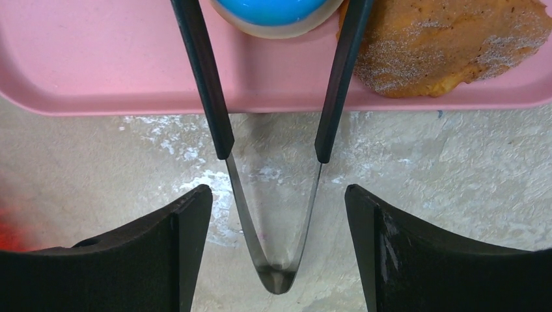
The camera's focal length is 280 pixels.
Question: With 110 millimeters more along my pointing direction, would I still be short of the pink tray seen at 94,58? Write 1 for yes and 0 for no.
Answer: 0

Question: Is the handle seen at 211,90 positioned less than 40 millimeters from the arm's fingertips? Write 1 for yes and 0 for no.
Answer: 0

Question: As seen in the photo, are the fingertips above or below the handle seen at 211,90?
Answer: Below.

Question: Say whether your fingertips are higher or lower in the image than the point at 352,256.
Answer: Higher.

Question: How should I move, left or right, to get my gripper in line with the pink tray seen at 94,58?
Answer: Left.

